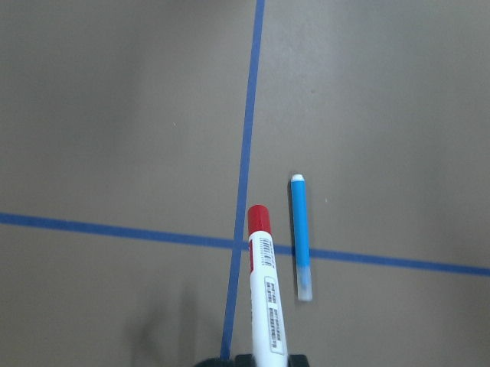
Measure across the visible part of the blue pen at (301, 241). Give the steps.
Real size ≈ 13.7 cm
Edges: (297, 174), (305, 301)
Apparent size = √((305 - 297)² + (301 - 174)²) = 127 px
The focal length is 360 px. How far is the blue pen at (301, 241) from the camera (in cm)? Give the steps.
Depth = focal length × real size / apparent size = 360 × 13.7 / 127 = 38.8 cm
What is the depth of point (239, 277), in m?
0.377
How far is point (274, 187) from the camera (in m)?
0.399
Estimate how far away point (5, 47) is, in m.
0.359
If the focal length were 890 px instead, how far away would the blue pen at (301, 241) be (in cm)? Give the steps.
Depth = focal length × real size / apparent size = 890 × 13.7 / 127 = 96.0 cm
